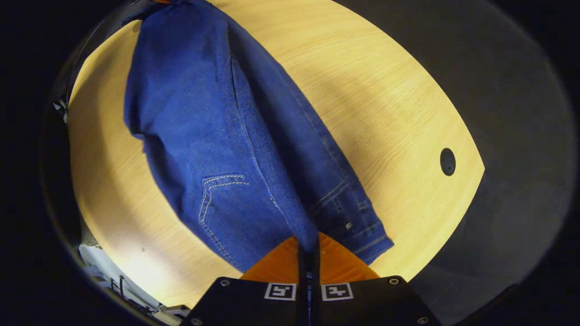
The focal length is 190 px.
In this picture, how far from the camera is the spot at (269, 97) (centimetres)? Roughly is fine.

Approx. 18 centimetres.

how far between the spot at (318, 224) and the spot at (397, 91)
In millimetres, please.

Approx. 242 millimetres.

